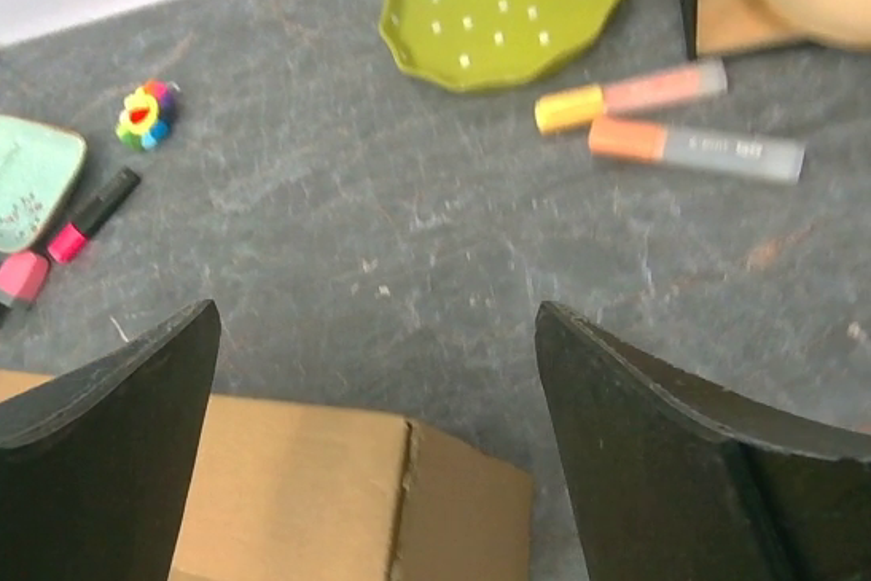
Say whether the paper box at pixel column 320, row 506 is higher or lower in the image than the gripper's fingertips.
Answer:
lower
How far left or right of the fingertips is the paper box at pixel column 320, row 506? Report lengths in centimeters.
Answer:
left by 1.9
